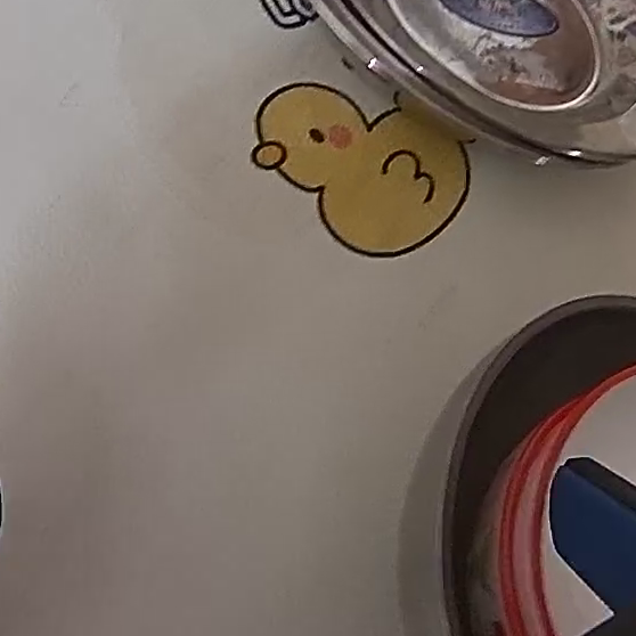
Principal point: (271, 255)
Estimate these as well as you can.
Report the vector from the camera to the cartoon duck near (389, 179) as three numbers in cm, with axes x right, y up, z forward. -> [3.4, 2.5, 25.2]
